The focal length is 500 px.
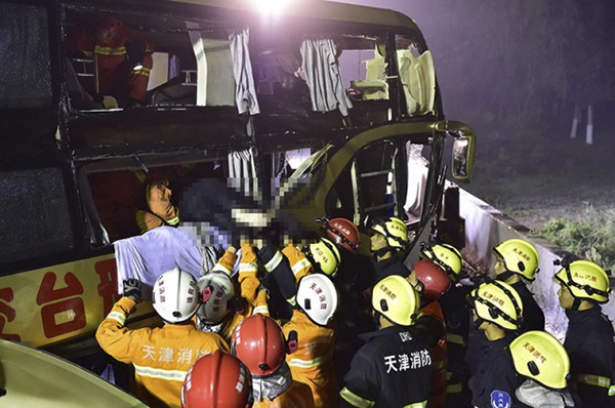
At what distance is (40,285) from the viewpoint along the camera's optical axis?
3043 millimetres

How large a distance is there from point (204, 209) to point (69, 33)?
1870mm

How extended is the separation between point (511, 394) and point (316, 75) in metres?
2.99

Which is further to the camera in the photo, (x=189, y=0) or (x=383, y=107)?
(x=383, y=107)

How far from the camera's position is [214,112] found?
12.5 ft

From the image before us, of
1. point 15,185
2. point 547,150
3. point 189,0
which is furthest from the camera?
point 547,150

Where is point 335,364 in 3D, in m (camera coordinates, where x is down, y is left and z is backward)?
(1.61, -0.28, -4.97)

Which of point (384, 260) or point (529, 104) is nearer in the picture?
point (384, 260)

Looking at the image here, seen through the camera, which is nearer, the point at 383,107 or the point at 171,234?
the point at 171,234

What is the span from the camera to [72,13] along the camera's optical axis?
351 centimetres

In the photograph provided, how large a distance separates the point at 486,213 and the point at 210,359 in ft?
23.7

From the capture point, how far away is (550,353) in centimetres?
265

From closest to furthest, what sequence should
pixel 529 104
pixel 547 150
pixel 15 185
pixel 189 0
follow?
pixel 15 185 → pixel 189 0 → pixel 547 150 → pixel 529 104

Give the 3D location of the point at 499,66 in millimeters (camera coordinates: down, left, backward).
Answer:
(-9868, -13757, -35531)

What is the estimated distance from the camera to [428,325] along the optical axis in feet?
12.1

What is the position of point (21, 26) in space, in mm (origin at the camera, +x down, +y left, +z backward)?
(-1029, 1658, -2873)

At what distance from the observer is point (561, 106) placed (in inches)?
1232

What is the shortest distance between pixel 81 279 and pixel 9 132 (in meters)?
1.02

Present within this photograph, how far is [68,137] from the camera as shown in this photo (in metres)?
3.07

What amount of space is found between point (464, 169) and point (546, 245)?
173 centimetres

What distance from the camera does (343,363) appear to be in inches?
197

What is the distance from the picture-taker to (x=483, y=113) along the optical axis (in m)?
35.5

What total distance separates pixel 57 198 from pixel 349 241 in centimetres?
246
